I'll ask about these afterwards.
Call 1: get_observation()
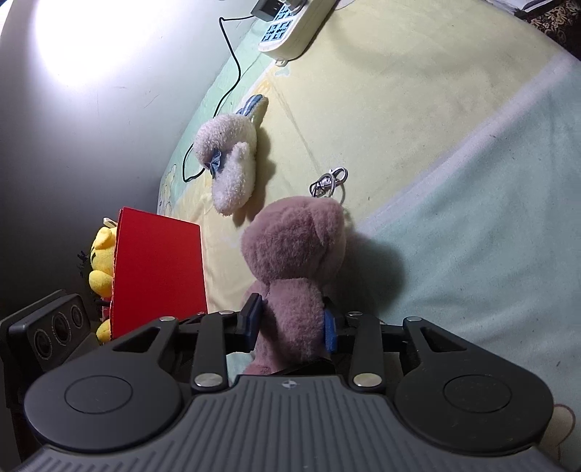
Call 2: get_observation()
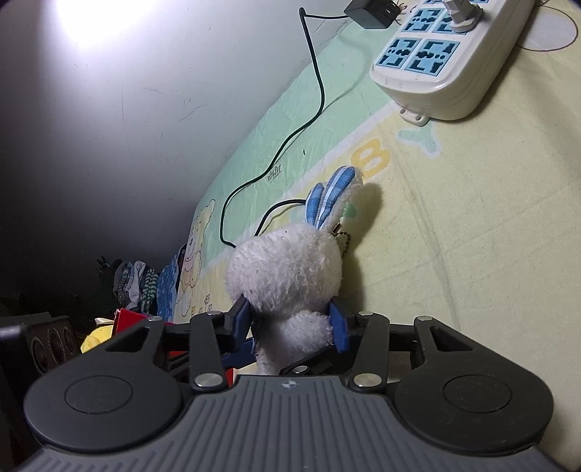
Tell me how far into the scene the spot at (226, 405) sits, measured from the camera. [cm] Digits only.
4.7

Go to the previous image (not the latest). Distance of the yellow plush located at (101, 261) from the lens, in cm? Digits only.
28.7

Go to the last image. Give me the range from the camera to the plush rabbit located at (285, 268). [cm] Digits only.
12.6

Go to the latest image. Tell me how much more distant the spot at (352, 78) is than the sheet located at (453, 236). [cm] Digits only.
13.9

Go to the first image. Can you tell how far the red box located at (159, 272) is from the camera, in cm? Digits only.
32.5

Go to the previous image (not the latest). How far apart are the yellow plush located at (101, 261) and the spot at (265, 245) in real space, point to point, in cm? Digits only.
27.8

